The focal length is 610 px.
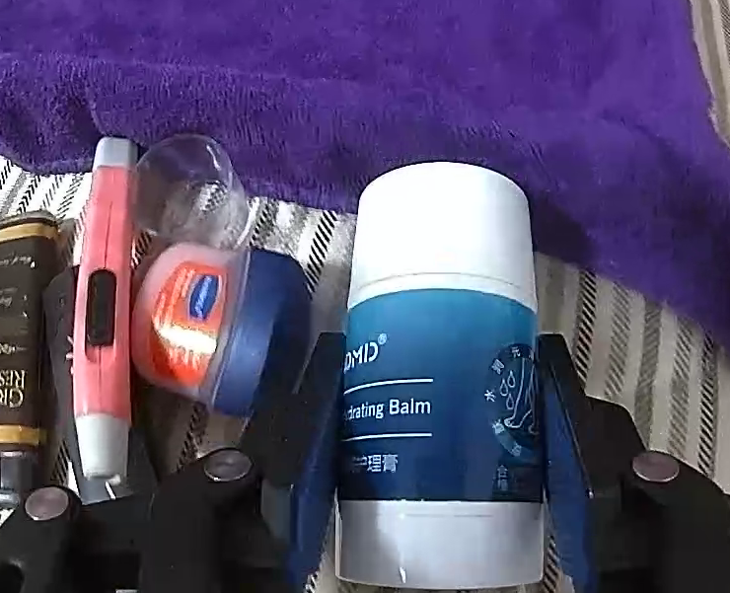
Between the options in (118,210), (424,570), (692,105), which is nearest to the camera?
(424,570)

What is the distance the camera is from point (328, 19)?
174mm

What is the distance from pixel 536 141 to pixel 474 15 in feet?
0.268

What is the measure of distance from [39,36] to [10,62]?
0.231 feet

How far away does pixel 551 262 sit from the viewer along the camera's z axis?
13.6 centimetres

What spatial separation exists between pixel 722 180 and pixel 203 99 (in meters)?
0.110

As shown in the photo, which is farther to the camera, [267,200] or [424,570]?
[267,200]

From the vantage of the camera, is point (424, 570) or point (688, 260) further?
point (688, 260)

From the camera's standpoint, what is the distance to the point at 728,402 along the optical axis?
0.118 meters

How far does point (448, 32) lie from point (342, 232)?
7.2cm

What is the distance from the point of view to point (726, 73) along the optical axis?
15.8 centimetres

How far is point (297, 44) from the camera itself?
0.559ft

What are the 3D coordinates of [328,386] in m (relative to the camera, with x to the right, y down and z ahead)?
(-0.006, 0.015, 0.103)

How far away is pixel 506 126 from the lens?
11.1 centimetres

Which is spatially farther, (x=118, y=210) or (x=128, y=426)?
(x=118, y=210)

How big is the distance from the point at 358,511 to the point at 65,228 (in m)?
0.117

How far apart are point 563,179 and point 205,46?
122mm

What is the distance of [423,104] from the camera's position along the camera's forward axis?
0.374 ft

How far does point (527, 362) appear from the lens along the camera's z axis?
0.326 ft

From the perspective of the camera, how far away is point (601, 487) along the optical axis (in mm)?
76

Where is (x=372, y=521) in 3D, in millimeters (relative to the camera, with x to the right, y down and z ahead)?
(0, 36, 92)

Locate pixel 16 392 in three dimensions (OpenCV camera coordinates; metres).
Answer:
(-0.084, 0.026, 0.128)

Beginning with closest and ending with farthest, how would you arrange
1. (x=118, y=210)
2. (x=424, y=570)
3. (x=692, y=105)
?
(x=424, y=570) → (x=692, y=105) → (x=118, y=210)
